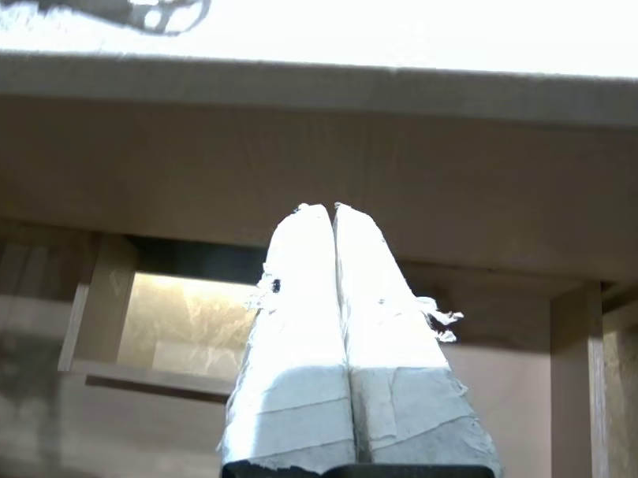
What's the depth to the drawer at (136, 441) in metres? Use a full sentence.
In this image, the depth of the drawer at (136, 441) is roughly 0.699 metres.
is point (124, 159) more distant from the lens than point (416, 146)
yes
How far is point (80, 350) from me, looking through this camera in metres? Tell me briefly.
The camera's distance to point (80, 350) comes out to 0.640 metres.
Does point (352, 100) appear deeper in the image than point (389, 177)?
no
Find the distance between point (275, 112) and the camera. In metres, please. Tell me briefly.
The scene depth at point (275, 112) is 0.272 metres.
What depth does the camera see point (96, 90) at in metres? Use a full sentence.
From the viewpoint of this photo, point (96, 90) is 0.273 metres away.
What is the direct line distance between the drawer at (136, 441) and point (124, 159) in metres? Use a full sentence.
The drawer at (136, 441) and point (124, 159) sit about 0.497 metres from each other.
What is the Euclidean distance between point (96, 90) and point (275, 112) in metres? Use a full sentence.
The vector from point (96, 90) to point (275, 112) has a length of 0.099 metres.
